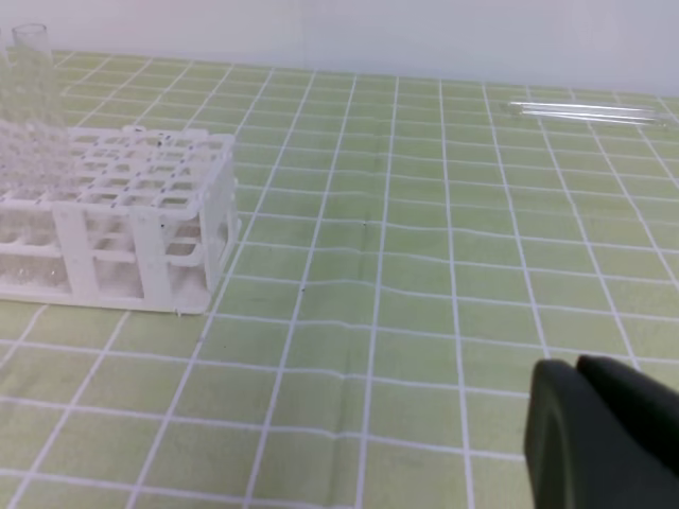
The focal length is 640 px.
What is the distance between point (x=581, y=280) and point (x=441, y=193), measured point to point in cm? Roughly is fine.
13 cm
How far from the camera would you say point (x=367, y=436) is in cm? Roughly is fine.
30 cm
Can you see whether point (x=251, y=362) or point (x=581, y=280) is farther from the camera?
point (x=581, y=280)
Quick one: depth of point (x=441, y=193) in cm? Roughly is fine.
50 cm
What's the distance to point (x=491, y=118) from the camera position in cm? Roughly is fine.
64 cm
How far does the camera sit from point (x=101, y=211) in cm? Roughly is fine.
32 cm
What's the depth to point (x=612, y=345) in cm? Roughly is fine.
36 cm
